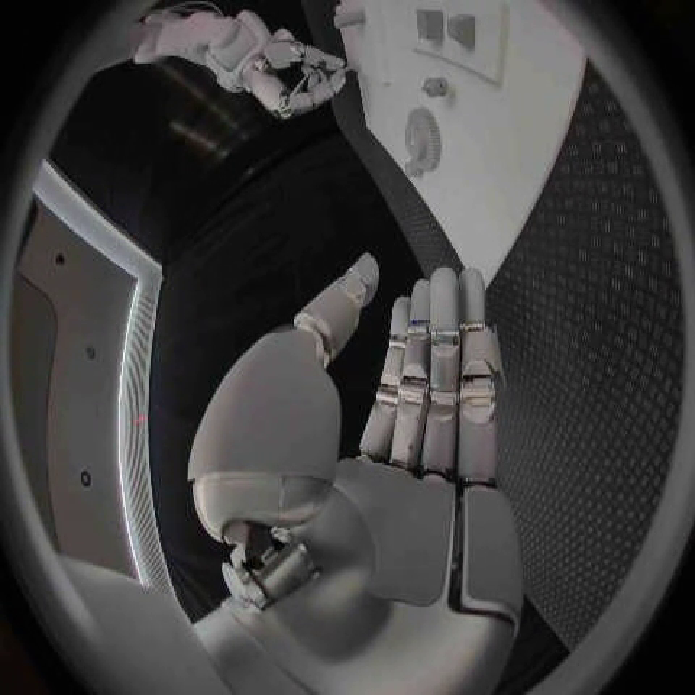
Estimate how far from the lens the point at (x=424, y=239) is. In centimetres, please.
roughly 30.0 centimetres

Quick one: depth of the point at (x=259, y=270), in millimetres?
roughly 912 millimetres

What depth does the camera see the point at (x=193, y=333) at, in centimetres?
roughly 94.9 centimetres

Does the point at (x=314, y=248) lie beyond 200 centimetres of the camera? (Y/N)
N

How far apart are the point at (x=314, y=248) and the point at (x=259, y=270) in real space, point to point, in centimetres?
roughly 30.0 centimetres

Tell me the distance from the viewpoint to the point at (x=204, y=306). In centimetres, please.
roughly 96.0 centimetres

